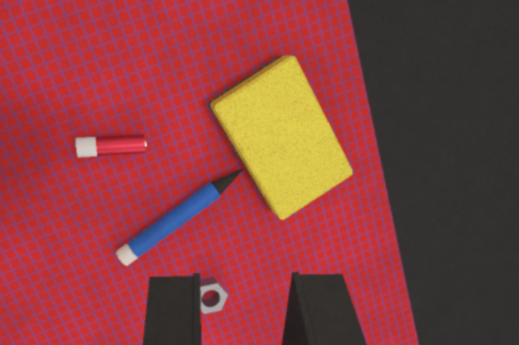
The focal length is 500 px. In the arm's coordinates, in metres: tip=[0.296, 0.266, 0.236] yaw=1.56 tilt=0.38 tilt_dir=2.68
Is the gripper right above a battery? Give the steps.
Battery: at (110, 145)
Going straight down, the gripper lands at: (142, 126)
Gap right in the picture ≈ -0.024 m
Gap up in the picture ≈ -0.011 m
Picture right, in the arm's axes = (cos(yaw), sin(yaw)) = (cos(1.56), sin(1.56)) = (0.011, 1.000)
Picture up, in the arm's axes = (-sin(yaw), cos(yaw)) = (-1.000, 0.011)
Move = gap right × picture right + gap up × picture up = -0.024 × (0.011, 1.000) + (-0.011) × (-1.000, 0.011) = (0.011, -0.024) m
New position = tip + move = (0.296, 0.266) + (0.011, -0.024) = (0.307, 0.242) m
Distance to move = √(0.011² + (-0.024)²) = 0.026 m
Lined up (within 0.02 m)? 0.026 ≥ 0.02, so no
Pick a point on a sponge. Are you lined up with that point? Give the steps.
Sponge: at (282, 136)
Going straight down, the gripper lands at: (142, 126)
Gap right in the picture ≈ 0.104 m
Gap up in the picture ≈ -0.007 m
Picture right, in the arm's axes = (cos(yaw), sin(yaw)) = (cos(1.56), sin(1.56)) = (0.011, 1.000)
Picture up, in the arm's axes = (-sin(yaw), cos(yaw)) = (-1.000, 0.011)
Move = gap right × picture right + gap up × picture up = 0.104 × (0.011, 1.000) + (-0.007) × (-1.000, 0.011) = (0.008, 0.104) m
New position = tip + move = (0.296, 0.266) + (0.008, 0.104) = (0.304, 0.370) m
Distance to move = √(0.008² + 0.104²) = 0.104 m
Lined up (within 0.02 m)? 0.104 ≥ 0.02, so no
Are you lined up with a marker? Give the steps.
Marker: at (175, 219)
Going straight down, the gripper lands at: (142, 126)
Gap right in the picture ≈ 0.023 m
Gap up in the picture ≈ -0.073 m
Picture right, in the arm's axes = (cos(yaw), sin(yaw)) = (cos(1.56), sin(1.56)) = (0.011, 1.000)
Picture up, in the arm's axes = (-sin(yaw), cos(yaw)) = (-1.000, 0.011)
Move = gap right × picture right + gap up × picture up = 0.023 × (0.011, 1.000) + (-0.073) × (-1.000, 0.011) = (0.073, 0.022) m
New position = tip + move = (0.296, 0.266) + (0.073, 0.022) = (0.369, 0.288) m
Distance to move = √(0.073² + 0.022²) = 0.076 m
Lined up (within 0.02 m)? 0.076 ≥ 0.02, so no
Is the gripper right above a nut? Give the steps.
Nut: at (216, 299)
Going straight down, the gripper lands at: (142, 126)
Gap right in the picture ≈ 0.059 m
Gap up in the picture ≈ -0.149 m
Picture right, in the arm's axes = (cos(yaw), sin(yaw)) = (cos(1.56), sin(1.56)) = (0.011, 1.000)
Picture up, in the arm's axes = (-sin(yaw), cos(yaw)) = (-1.000, 0.011)
Move = gap right × picture right + gap up × picture up = 0.059 × (0.011, 1.000) + (-0.149) × (-1.000, 0.011) = (0.150, 0.057) m
New position = tip + move = (0.296, 0.266) + (0.150, 0.057) = (0.446, 0.323) m
Distance to move = √(0.150² + 0.057²) = 0.160 m
Lined up (within 0.02 m)? 0.160 ≥ 0.02, so no
